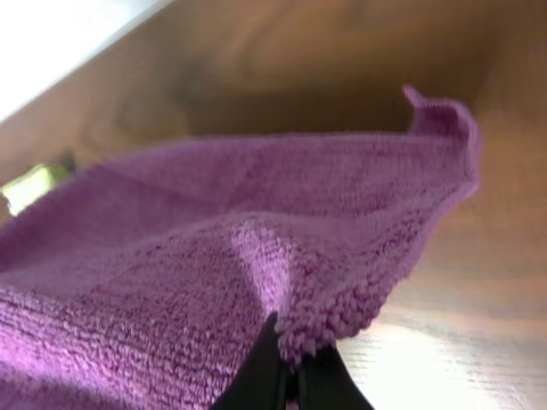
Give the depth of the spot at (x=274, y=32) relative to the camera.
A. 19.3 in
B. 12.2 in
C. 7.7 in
B
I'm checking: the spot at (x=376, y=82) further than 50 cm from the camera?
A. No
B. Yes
A
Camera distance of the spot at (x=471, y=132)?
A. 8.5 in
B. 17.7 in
A
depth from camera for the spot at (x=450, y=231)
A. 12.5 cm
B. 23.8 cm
B
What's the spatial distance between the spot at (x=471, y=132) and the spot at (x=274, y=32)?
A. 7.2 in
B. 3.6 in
A
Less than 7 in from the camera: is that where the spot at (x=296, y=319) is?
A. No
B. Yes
B
